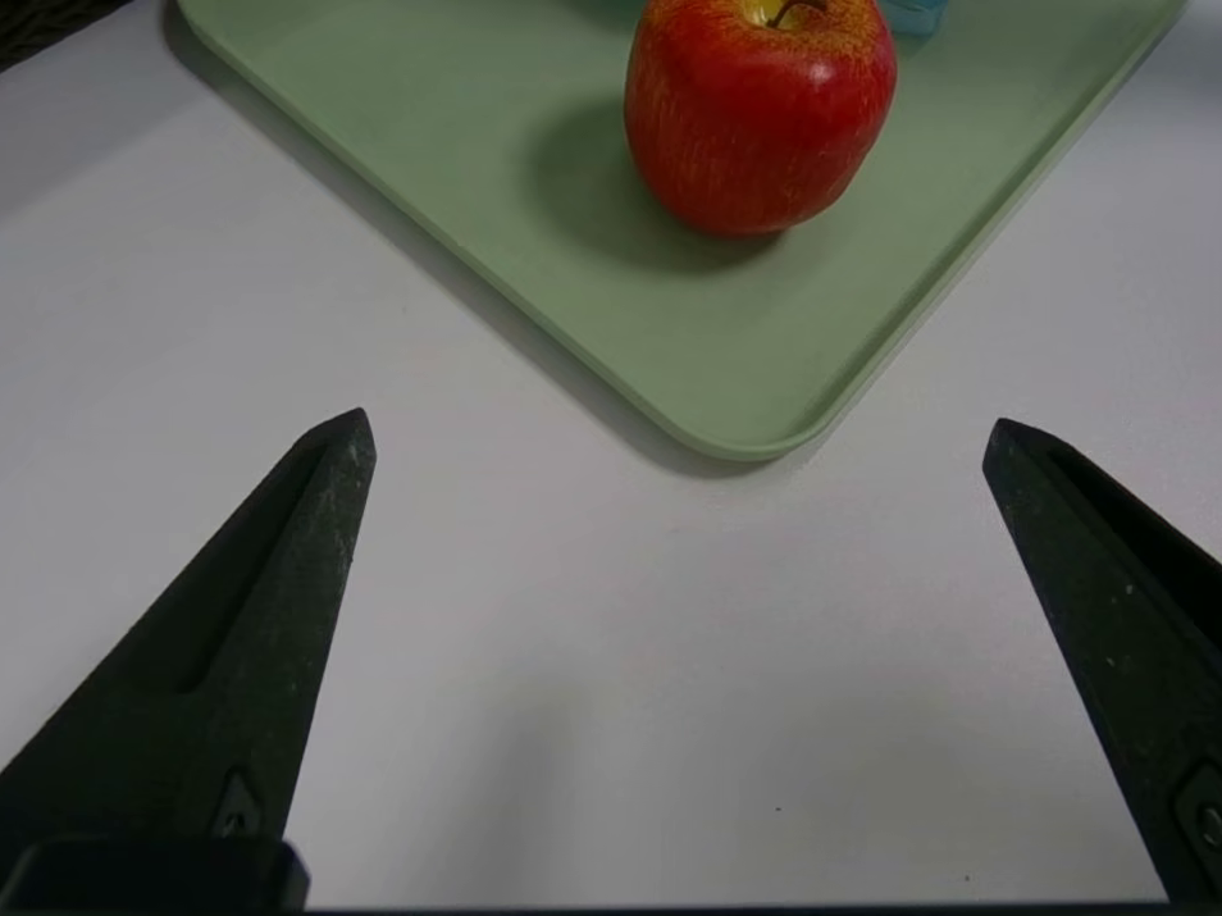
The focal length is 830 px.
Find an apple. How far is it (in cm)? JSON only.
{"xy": [758, 74], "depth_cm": 21.4}
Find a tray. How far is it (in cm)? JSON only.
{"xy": [451, 91], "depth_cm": 28.3}
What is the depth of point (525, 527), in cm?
22.9
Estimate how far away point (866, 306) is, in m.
0.273
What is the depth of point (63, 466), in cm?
21.8
